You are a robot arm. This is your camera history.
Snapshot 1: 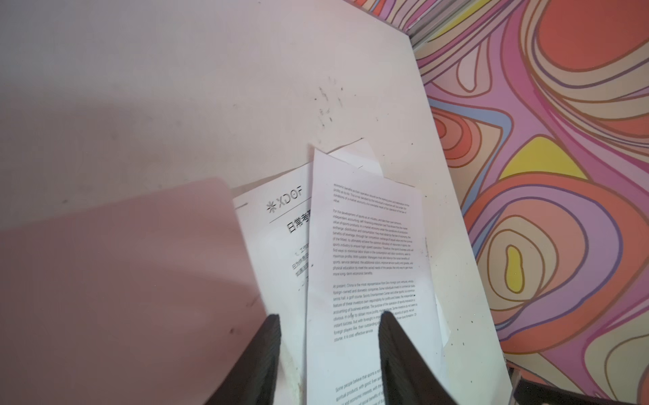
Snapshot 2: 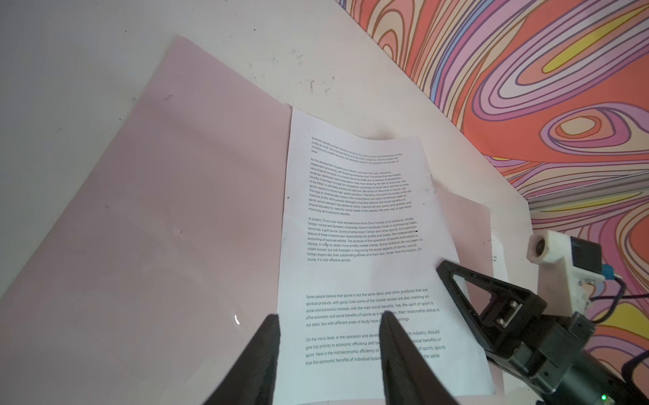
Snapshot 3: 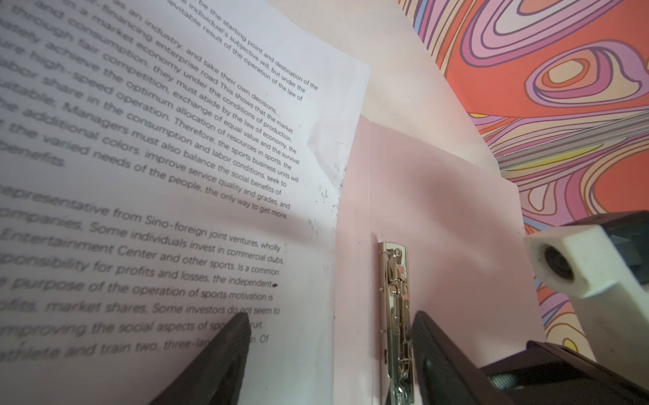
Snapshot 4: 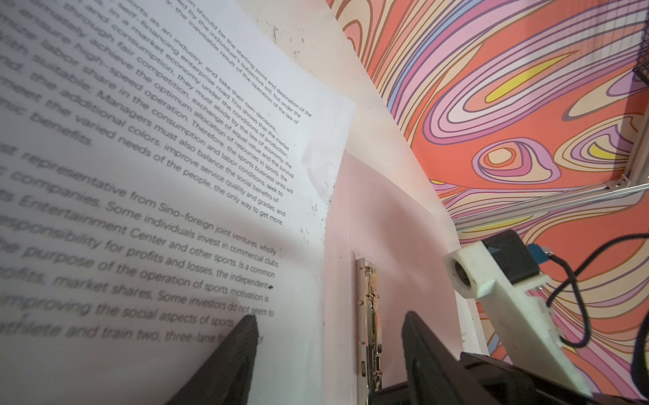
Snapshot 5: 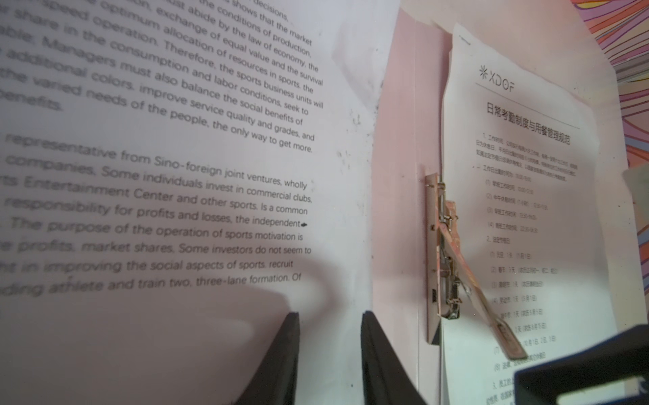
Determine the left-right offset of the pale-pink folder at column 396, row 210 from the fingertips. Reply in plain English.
I'd say 1.7 inches to the right.
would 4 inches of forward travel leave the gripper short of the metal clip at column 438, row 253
No.
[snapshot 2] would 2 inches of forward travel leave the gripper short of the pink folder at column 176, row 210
Yes.
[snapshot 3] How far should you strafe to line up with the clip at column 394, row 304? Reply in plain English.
It comes to 2.1 inches to the right.
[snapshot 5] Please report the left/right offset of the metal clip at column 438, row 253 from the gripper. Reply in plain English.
Looks like 2.8 inches to the right.
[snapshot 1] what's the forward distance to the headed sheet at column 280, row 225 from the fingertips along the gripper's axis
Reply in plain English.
Around 4.4 inches forward.
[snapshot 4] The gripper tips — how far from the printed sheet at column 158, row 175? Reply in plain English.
About 3.5 inches straight-line.
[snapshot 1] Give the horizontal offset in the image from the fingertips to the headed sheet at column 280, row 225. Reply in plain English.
It comes to 1.5 inches to the left.
